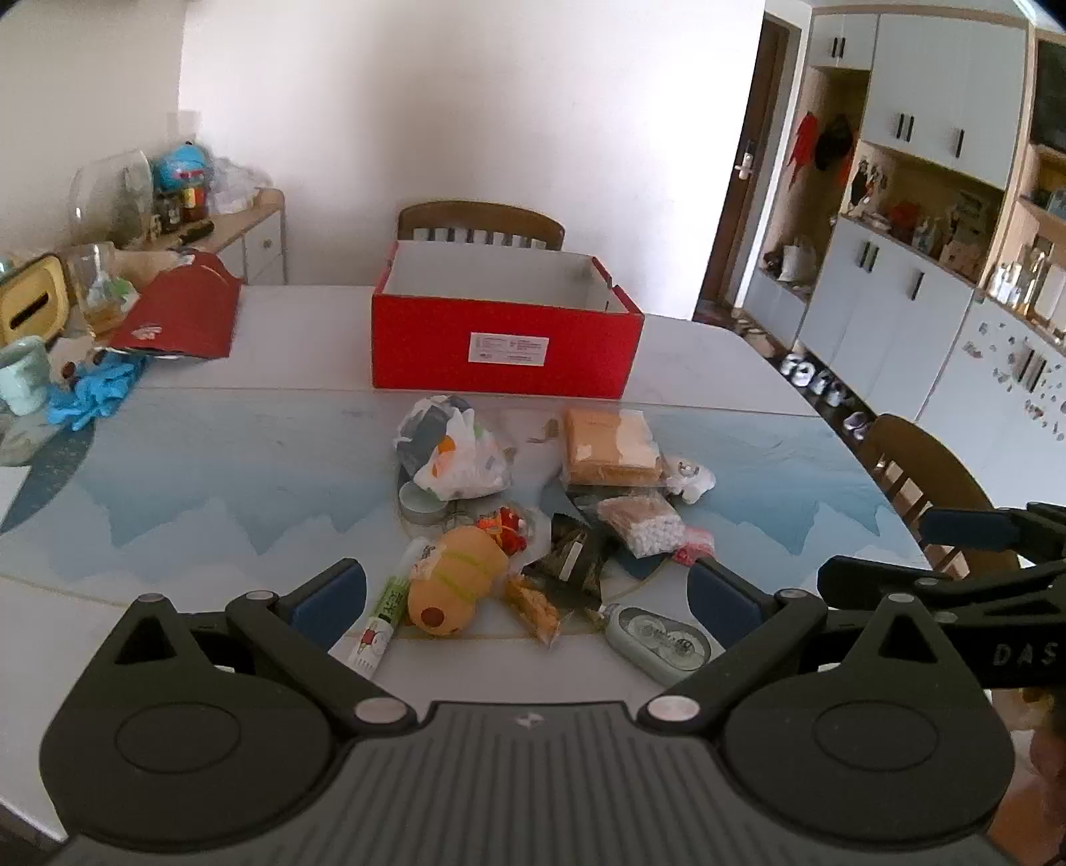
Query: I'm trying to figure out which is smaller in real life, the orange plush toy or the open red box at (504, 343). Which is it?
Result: The orange plush toy.
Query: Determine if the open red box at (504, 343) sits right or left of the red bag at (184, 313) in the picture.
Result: Right.
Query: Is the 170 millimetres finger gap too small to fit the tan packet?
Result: No.
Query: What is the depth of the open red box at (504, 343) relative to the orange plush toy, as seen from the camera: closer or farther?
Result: Farther.
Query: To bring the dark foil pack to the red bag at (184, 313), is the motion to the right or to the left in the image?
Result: Left.
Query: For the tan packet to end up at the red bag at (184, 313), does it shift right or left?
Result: Left.
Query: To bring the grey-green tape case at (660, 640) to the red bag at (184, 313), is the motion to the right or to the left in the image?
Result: Left.
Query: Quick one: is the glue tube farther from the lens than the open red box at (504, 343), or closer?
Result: Closer.
